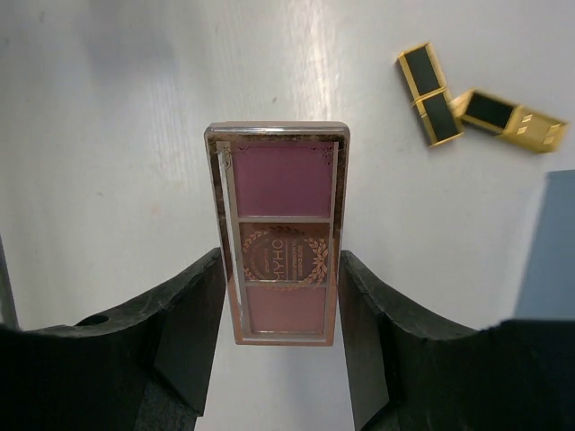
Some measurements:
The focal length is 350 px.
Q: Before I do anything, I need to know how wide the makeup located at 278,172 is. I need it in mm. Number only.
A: 50
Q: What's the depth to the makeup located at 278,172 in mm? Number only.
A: 132
